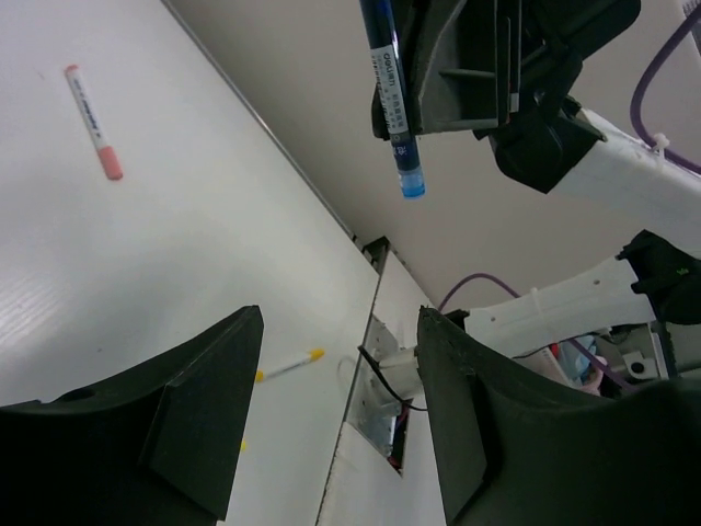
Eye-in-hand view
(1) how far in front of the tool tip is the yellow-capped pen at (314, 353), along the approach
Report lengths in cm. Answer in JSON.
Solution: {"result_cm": 17.9}
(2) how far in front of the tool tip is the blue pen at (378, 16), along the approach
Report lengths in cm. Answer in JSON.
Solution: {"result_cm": 6.6}
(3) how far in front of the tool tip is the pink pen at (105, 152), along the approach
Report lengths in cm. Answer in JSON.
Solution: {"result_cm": 26.7}
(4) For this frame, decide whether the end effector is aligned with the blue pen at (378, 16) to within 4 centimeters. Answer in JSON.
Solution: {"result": false}
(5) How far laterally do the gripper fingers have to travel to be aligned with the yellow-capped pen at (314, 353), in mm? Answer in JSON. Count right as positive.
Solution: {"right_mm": -42}
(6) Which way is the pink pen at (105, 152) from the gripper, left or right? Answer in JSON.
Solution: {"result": "left"}
